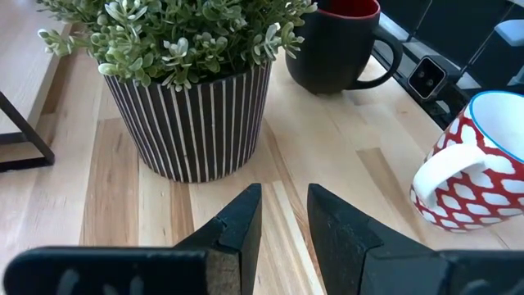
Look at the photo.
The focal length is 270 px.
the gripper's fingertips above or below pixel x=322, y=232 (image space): above
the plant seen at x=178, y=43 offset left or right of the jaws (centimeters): left: 5
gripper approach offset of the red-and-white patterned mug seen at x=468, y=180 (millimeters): 77
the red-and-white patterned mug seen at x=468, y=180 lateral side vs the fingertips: right
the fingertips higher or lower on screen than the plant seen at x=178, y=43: lower
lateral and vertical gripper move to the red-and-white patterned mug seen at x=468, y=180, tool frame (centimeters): right: 14, down: 3
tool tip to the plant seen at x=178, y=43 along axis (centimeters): 5
